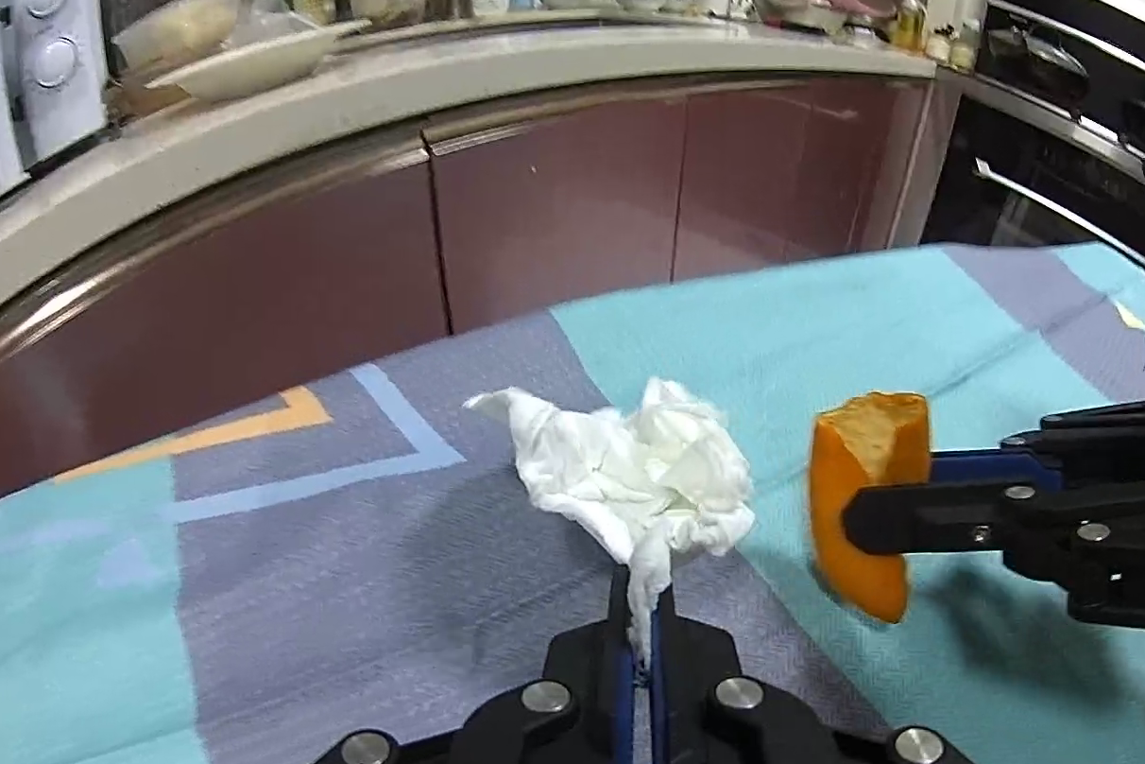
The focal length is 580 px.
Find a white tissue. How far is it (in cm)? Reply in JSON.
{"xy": [657, 481], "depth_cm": 13.7}
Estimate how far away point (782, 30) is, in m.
0.938
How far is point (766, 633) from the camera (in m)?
0.154
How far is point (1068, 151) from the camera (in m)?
1.009
